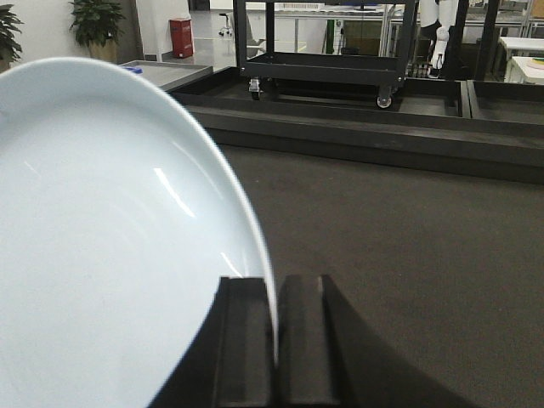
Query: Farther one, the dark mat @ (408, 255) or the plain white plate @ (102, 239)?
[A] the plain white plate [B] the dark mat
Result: [B]
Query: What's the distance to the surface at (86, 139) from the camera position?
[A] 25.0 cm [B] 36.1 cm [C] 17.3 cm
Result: [C]
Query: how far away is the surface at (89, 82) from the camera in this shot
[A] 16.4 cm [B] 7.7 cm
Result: [A]
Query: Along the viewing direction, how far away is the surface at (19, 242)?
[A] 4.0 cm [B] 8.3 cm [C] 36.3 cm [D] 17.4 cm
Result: [D]
